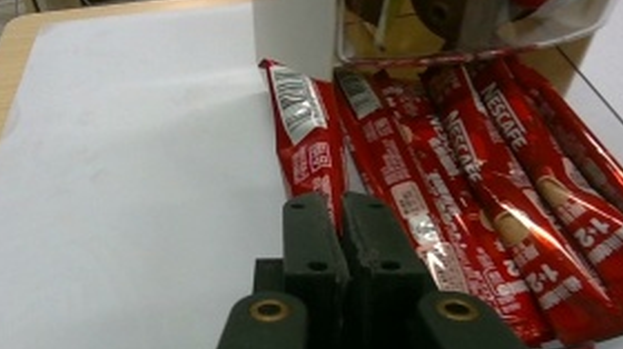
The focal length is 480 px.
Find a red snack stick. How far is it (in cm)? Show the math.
Pixel: (579, 310)
Opposite edges: (491, 222), (535, 195)
Span in pixels = √((535 − 491)² + (222 − 195)²) = 52 px
Real span ≈ 2.0 cm
Distance from the camera = focal length × real span / span in pixels = 480 × 2.0 / 52 = 18.5 cm
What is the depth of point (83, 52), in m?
0.410
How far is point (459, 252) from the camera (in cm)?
18.5
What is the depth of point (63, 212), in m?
0.275
